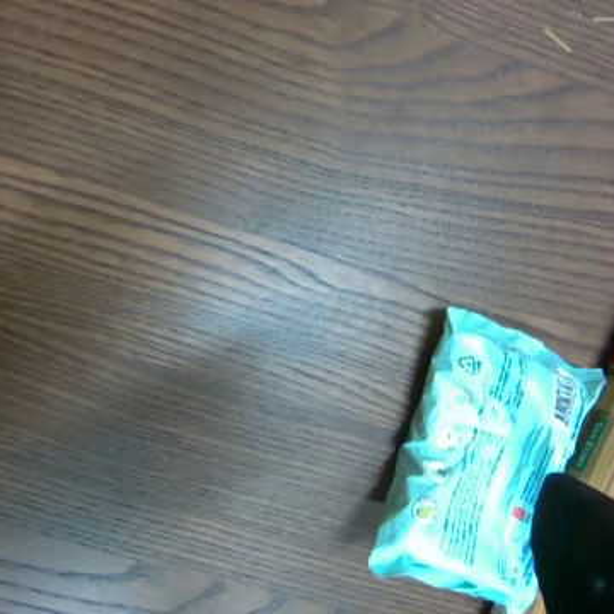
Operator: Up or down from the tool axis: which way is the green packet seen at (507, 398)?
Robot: down
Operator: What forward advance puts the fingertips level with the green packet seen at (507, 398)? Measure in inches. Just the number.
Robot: 5.3
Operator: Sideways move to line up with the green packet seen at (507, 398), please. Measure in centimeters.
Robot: 12.3 right
